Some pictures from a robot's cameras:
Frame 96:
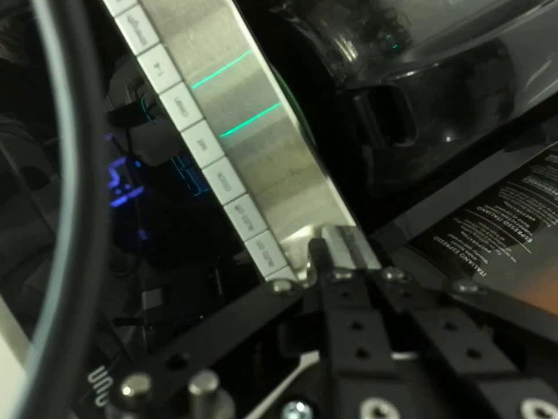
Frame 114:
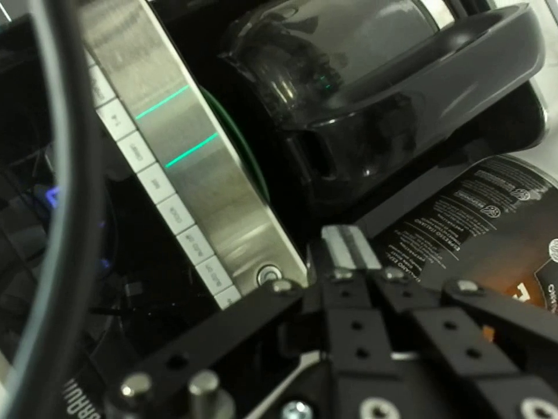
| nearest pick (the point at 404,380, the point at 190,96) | the point at 404,380 |
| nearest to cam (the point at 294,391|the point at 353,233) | the point at 294,391 |
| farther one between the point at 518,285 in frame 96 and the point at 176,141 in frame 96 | the point at 518,285 in frame 96 |
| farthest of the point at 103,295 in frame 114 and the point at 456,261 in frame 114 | the point at 456,261 in frame 114 |
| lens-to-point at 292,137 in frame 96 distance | 17.5 cm |
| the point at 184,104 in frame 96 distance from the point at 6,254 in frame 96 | 8.4 cm |
